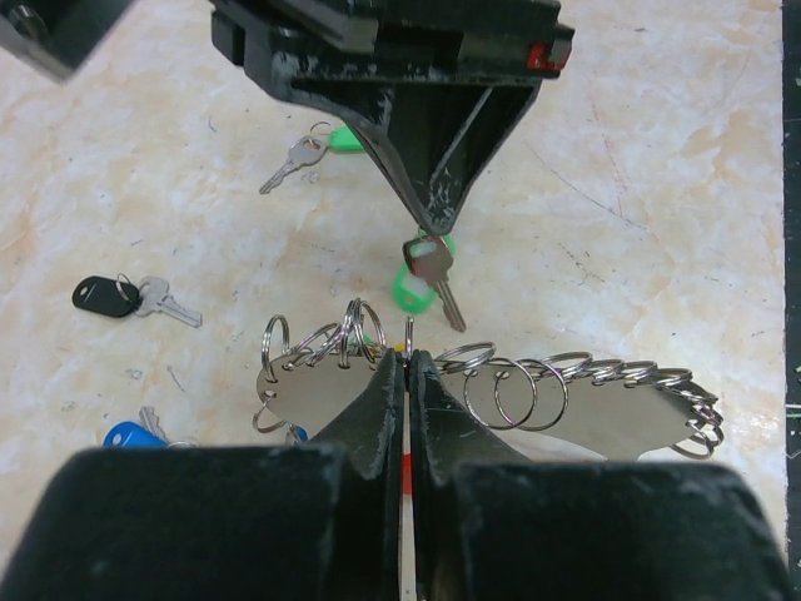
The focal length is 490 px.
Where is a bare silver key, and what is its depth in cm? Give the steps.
Location: (309, 149)
Endpoints: (266, 193), (320, 139)
Span in the image = sqrt((320 - 266)**2 + (193 - 139)**2) = 76 px
Actual span ~ 5.2 cm
Depth = focal length * actual span / span in the image = 490 * 5.2 / 76 = 33.5 cm
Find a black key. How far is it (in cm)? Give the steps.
Location: (107, 297)
Endpoints: (102, 315), (110, 279)
Span in the image = sqrt((110 - 102)**2 + (315 - 279)**2) = 37 px
Actual span ~ 2.3 cm
Depth = focal length * actual span / span in the image = 490 * 2.3 / 37 = 30.5 cm
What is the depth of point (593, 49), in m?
0.330
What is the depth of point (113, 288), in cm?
28.7
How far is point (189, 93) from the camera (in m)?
0.372
